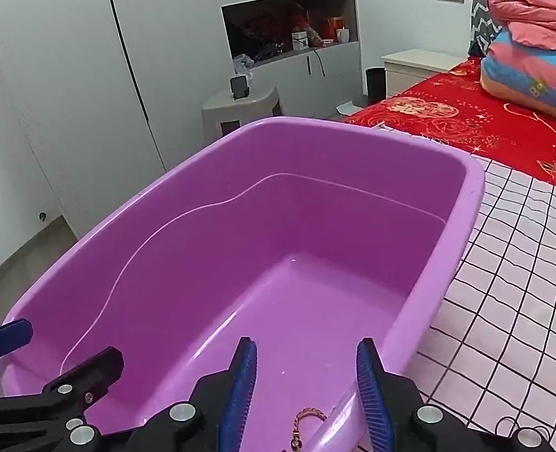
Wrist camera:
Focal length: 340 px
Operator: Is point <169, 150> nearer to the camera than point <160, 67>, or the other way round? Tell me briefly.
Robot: I'd say point <160, 67>.
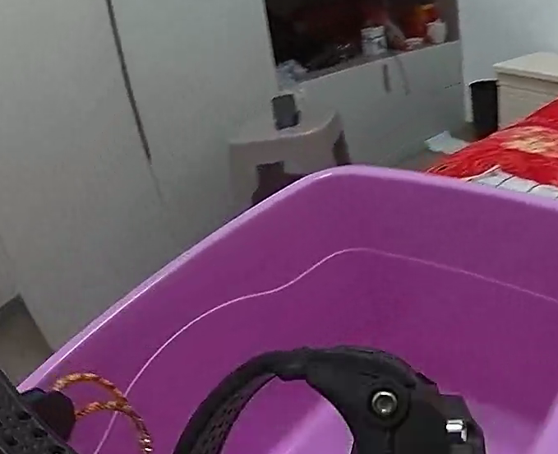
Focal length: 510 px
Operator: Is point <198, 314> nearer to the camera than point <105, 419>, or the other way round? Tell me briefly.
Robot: I'd say point <105, 419>.
